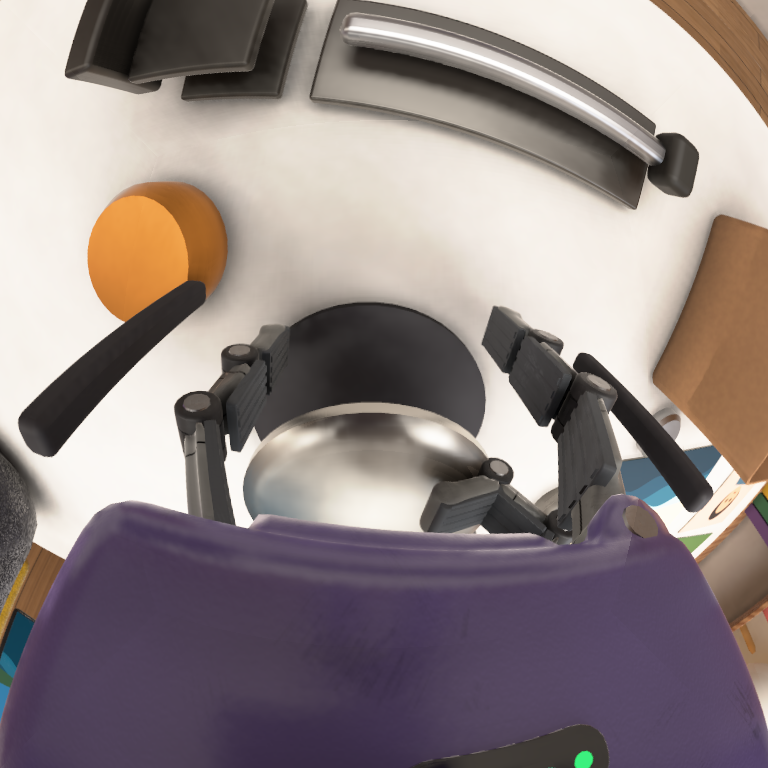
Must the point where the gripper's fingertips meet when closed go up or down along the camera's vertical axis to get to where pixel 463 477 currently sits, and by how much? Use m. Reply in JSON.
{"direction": "down", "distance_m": 0.043}

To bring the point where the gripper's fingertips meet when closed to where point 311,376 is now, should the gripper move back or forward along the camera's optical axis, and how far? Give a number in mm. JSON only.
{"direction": "forward", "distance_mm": 40}

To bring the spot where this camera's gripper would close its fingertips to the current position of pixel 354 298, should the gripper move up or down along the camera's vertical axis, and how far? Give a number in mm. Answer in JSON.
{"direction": "up", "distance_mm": 41}

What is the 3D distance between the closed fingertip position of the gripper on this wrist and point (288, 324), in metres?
0.067

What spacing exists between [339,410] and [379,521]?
0.062m

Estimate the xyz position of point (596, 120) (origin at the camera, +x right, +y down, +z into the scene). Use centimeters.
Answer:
(9.1, -11.3, 9.1)

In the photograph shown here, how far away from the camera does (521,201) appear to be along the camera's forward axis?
14.6 centimetres

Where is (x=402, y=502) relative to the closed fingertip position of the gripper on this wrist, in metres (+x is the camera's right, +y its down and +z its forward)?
(0.009, 0.056, -0.008)

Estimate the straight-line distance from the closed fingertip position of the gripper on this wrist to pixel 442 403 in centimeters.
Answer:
6.7

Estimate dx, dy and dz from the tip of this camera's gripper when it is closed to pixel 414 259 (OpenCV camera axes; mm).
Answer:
(16, -59, 15)

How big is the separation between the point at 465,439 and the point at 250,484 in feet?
0.302

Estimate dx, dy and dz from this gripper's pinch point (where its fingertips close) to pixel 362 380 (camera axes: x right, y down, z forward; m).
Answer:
(-0.012, 0.002, 0.043)

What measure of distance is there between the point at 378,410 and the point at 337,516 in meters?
0.060

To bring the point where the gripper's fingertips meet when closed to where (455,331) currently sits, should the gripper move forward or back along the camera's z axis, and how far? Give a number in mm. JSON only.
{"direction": "forward", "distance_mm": 38}

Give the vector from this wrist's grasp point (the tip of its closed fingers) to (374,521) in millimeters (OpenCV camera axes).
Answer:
(-4, 68, -1)

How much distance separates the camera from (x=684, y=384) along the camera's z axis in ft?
0.564

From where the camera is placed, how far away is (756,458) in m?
0.105

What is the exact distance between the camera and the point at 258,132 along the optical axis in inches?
4.78

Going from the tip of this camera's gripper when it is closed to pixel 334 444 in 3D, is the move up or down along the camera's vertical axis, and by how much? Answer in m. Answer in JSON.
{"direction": "down", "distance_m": 0.026}

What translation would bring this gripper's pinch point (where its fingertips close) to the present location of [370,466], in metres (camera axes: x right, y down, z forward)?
(-0.005, 0.036, -0.021)
